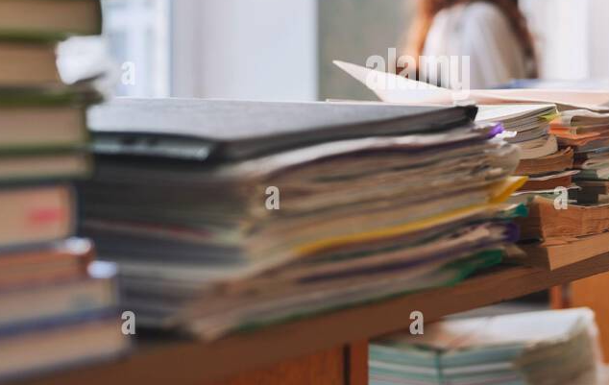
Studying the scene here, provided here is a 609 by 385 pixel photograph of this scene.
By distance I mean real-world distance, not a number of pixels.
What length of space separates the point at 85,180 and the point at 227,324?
118 mm

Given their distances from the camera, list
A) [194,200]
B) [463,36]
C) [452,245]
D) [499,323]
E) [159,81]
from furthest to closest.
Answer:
[159,81], [463,36], [499,323], [452,245], [194,200]

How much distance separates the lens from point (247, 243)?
0.62 m

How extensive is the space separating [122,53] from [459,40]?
3.32 feet

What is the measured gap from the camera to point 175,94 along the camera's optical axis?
3.27 m

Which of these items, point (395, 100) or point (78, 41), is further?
point (78, 41)

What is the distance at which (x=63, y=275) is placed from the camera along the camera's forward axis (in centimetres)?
56

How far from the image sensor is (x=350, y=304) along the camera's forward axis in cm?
70

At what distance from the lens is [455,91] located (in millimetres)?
1016

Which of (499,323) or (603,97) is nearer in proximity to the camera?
(603,97)

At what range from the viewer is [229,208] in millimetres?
626

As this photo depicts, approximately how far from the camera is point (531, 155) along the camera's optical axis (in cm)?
92

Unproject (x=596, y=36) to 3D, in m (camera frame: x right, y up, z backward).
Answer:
(1.29, 0.69, -4.96)

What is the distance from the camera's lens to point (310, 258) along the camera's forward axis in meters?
0.68

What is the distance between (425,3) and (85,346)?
7.73ft

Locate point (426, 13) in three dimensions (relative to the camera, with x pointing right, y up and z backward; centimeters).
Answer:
(30, 44, -284)

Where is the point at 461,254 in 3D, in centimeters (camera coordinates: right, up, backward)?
(11, -4, -79)

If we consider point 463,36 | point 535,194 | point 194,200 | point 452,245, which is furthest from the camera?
point 463,36

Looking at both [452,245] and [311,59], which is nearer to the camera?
[452,245]

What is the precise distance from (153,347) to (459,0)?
226 centimetres

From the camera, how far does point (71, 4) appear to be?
0.57 m

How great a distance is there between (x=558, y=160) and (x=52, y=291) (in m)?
0.52

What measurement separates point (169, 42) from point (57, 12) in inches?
106
